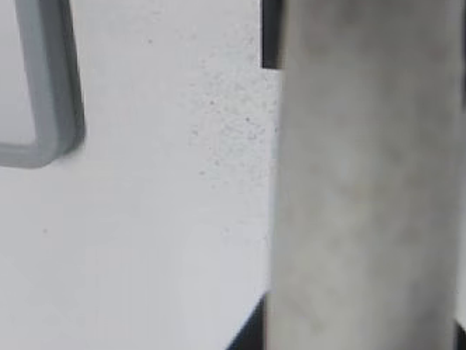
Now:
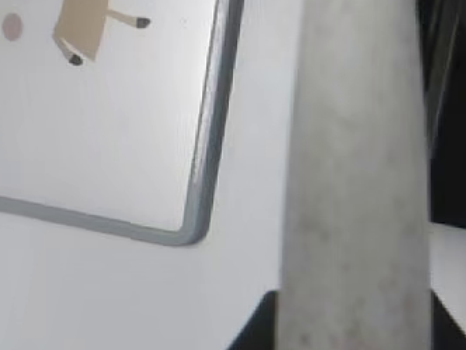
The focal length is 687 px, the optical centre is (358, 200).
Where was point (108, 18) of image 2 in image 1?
out of view
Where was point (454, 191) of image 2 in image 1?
out of view
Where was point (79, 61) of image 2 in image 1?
out of view
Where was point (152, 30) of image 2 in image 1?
out of view
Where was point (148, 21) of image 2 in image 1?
out of view
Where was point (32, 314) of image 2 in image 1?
out of view
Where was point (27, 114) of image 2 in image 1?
out of view
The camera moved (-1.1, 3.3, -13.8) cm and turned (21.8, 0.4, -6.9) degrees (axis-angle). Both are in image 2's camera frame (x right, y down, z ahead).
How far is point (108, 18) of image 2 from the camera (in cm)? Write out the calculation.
In image 1: out of view, so can't triangulate
Depth ≈ 33.1 cm
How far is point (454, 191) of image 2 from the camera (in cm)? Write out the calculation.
In image 1: out of view, so can't triangulate
Depth ≈ 32.0 cm
